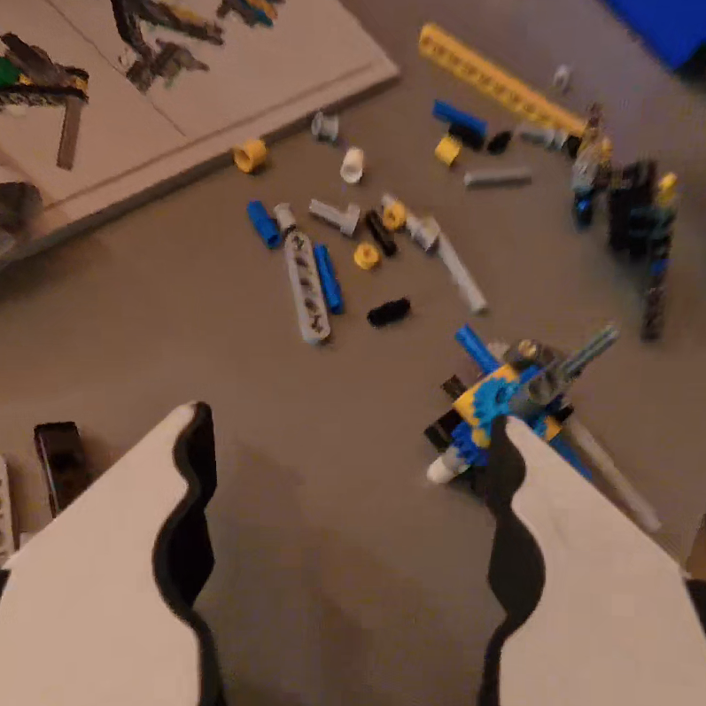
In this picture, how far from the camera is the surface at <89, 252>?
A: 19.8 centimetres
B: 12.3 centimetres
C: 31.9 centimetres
A
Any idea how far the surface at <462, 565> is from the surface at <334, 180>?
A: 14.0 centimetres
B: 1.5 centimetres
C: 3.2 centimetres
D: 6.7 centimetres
A
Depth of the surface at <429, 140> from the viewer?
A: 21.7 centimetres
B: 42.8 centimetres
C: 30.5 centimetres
C
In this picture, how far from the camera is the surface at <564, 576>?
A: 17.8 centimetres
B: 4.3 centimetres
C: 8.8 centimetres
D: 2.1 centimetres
C
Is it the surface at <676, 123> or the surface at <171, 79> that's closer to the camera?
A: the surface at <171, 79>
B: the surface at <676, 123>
A
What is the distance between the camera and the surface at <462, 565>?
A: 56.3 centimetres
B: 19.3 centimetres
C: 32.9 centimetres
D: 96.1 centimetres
B
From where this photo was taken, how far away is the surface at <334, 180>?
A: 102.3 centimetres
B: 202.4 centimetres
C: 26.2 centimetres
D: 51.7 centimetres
C
